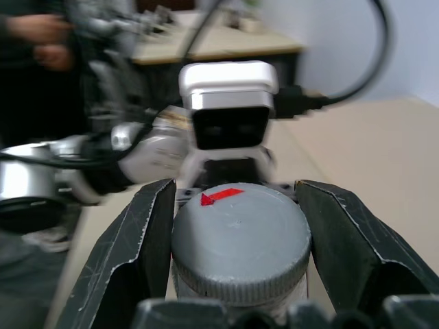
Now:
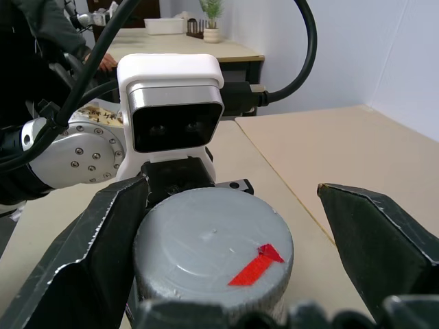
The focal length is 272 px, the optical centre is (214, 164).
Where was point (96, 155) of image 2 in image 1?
[173, 154]
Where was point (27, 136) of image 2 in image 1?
[115, 137]
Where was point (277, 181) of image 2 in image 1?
[324, 179]
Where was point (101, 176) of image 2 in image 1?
[175, 176]
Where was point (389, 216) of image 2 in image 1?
on the gripper
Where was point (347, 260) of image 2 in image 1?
on the gripper
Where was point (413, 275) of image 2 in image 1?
on the gripper
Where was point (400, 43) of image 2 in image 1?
out of view
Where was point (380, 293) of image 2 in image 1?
on the gripper
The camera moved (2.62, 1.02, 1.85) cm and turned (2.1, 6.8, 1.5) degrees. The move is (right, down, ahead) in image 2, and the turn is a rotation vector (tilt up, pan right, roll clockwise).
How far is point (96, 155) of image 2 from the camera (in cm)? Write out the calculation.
In image 1: (173, 154)
Lens distortion: small
Corrected for the turn = (173, 154) rotated by (-2.1, -6.8, -1.5) degrees = (139, 165)
Disparity in x = 139 - 96 = 43 px
Pixels from centre = 139 - 214 = -75 px
Depth = (focal length · move right - pixels from centre · move ahead) / disparity = (272 · 2.62 - (-75) · 1.85) / 43 = (712.64 - (-138.75)) / 43 = 851.39 / 43 = 19.8 cm
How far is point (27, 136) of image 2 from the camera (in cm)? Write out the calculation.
In image 1: (115, 137)
Lens distortion: small
Corrected for the turn = (115, 137) rotated by (-2.1, -6.8, -1.5) degrees = (76, 149)
Disparity in x = 76 - 27 = 49 px
Pixels from centre = 76 - 214 = -138 px
Depth = (focal length · move right - pixels from centre · move ahead) / disparity = (272 · 2.62 - (-138) · 1.85) / 49 = (712.64 - (-255.3)) / 49 = 967.94 / 49 = 19.8 cm
